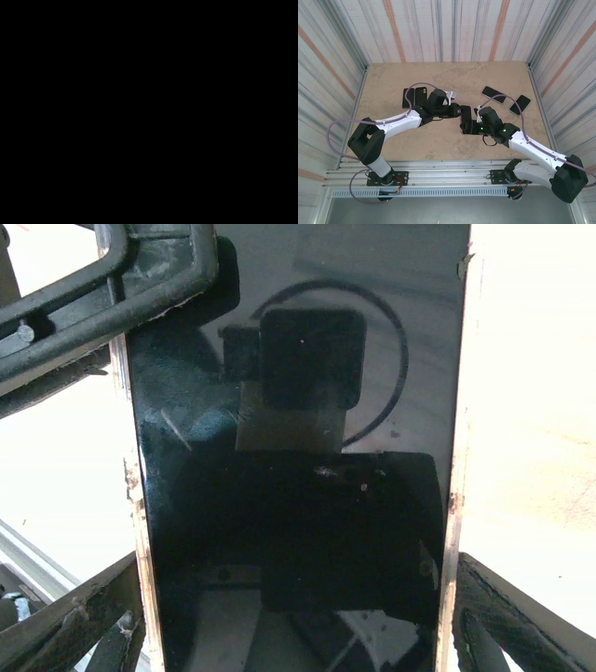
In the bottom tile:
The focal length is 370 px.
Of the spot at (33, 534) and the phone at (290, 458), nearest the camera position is the phone at (290, 458).
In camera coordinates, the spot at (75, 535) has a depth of 37.6 cm.
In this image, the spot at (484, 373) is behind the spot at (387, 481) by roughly 10.5 cm.
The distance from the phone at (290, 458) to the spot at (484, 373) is 15.0 cm.
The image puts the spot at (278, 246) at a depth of 7.0 cm.
